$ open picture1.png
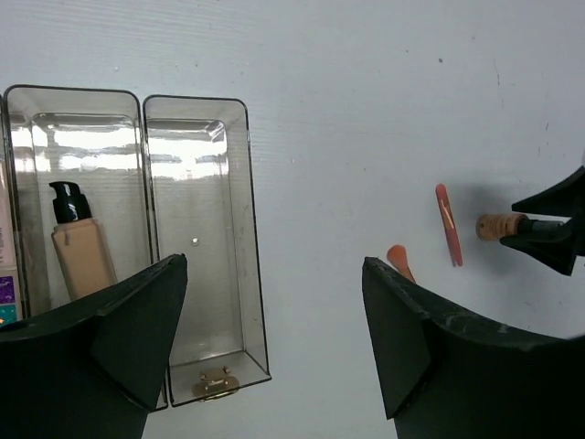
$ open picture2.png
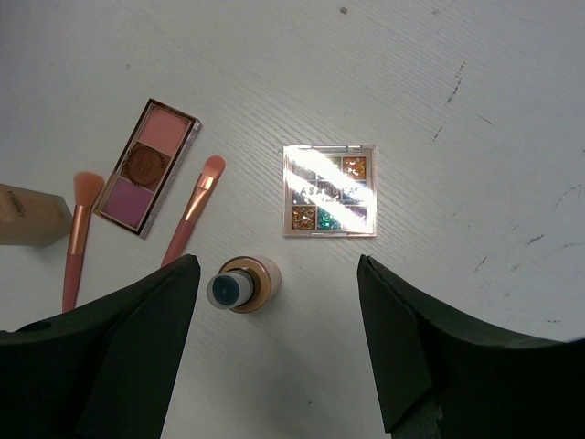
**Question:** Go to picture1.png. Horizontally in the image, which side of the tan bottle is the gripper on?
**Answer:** right

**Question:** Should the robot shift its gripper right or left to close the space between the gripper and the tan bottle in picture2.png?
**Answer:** left

